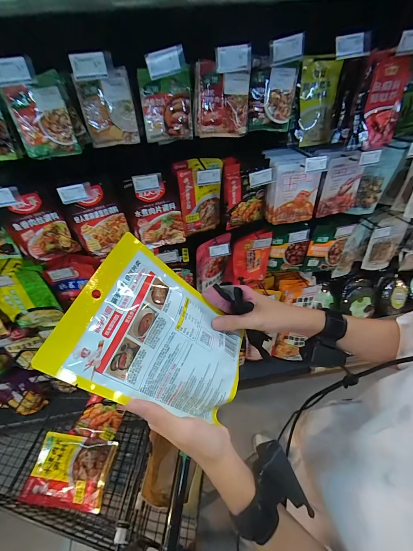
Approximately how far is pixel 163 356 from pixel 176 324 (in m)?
0.041

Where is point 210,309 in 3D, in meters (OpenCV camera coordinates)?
(0.006, 0.051, 0.362)

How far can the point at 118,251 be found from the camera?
289 millimetres

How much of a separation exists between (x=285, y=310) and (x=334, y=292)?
3.613 feet

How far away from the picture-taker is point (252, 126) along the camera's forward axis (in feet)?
2.276

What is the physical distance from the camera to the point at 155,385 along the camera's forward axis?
11.18 inches

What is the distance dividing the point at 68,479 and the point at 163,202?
856 mm

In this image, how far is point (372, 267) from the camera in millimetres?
1204

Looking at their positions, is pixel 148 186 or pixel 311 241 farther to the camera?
pixel 311 241

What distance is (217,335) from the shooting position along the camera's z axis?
0.350m

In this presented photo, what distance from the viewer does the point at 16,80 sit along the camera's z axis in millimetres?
493

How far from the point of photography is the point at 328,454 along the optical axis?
14.67 inches

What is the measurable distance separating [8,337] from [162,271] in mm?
1068

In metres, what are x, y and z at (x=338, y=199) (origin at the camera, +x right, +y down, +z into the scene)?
(0.479, -0.274, 0.929)

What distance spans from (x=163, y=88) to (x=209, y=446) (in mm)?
765

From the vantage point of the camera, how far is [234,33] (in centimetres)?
59.1

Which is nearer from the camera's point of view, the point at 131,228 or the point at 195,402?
the point at 195,402

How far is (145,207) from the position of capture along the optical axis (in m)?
0.787

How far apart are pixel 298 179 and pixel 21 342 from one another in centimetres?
131.2

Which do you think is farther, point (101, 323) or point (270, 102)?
point (270, 102)

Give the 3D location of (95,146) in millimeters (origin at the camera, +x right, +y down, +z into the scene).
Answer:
(-299, -344, 670)

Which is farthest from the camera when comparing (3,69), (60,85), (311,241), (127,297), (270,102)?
(311,241)

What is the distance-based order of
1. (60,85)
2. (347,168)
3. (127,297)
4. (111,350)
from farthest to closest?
(347,168)
(60,85)
(127,297)
(111,350)
